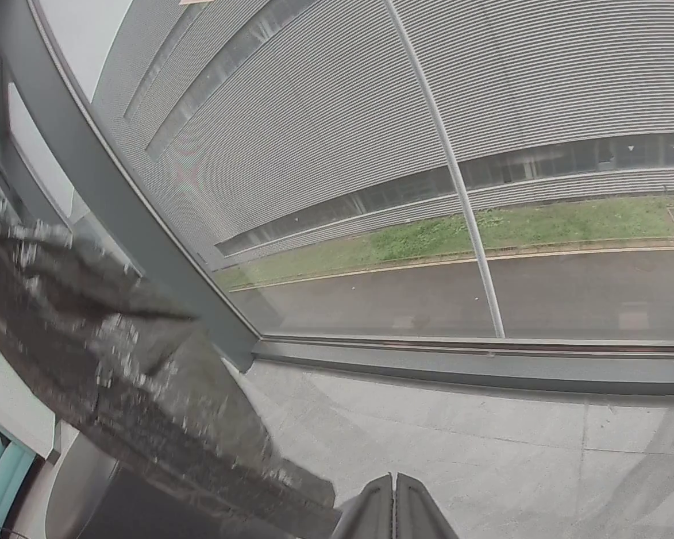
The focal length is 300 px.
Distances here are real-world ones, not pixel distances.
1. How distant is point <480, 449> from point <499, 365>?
approx 18.1 cm
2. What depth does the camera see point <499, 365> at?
The depth is 53.7 cm.
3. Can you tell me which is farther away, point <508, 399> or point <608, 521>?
It would be point <508, 399>.
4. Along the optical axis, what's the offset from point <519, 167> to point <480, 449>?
Around 8.3 cm deeper.
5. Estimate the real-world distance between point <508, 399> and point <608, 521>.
Somewhere around 30.6 cm.
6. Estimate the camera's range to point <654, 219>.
28.7 cm.
